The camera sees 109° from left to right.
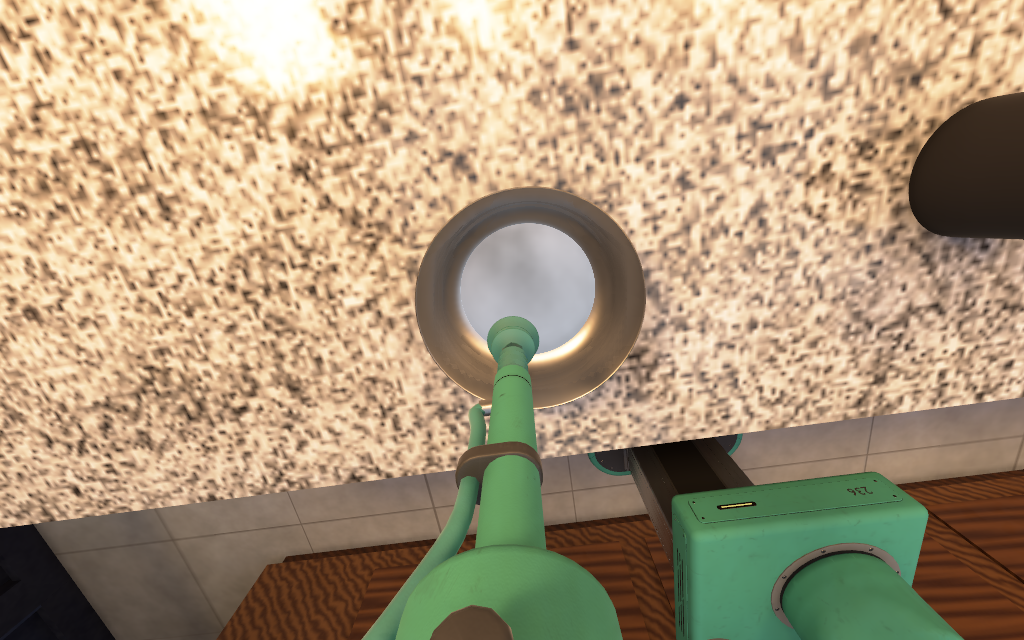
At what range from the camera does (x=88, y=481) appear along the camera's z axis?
41.5 cm

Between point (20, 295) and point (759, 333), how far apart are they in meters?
0.708

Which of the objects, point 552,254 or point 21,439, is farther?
point 21,439

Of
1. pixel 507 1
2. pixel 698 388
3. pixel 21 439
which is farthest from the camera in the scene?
pixel 21 439

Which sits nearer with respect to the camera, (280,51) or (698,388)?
(280,51)

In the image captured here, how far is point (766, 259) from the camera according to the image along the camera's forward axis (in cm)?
33.3

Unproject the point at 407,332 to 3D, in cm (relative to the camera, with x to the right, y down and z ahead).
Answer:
(-10.2, 1.2, 35.7)

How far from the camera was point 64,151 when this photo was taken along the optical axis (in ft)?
1.015

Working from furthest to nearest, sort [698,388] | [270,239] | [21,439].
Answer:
[21,439]
[698,388]
[270,239]

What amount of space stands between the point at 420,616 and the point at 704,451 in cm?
117.2

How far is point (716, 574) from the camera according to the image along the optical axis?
50.3 cm

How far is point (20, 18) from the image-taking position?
0.281m

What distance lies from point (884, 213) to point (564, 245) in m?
0.281

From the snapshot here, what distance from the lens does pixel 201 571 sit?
1707mm

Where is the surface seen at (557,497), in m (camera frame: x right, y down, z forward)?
(0.194, 0.756, 1.562)

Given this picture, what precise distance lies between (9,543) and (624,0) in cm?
280.8

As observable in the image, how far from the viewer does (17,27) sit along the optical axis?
0.282 metres

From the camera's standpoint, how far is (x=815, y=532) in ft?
1.573

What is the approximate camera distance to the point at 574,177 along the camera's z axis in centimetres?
31.3

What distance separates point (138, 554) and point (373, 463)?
7.243 ft

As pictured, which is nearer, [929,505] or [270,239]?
[270,239]

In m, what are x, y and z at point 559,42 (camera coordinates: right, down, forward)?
(0.037, -0.214, 0.283)

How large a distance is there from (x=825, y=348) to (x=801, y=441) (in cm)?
147.2
